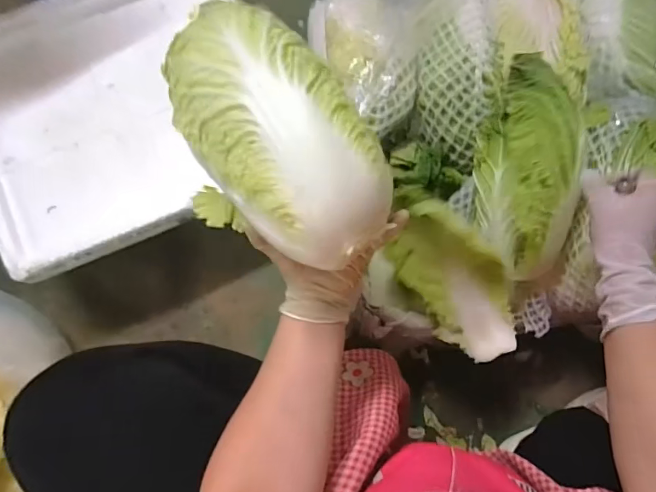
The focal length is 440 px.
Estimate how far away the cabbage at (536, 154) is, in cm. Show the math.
Endpoints: (545, 59), (514, 281)
Physical size ≈ 27.5 cm
Size in the image = √((545 - 514)² + (281 - 59)²) = 224 px
Depth = focal length · physical size / size in the image = 440 · 27.5 / 224 = 54.0 cm
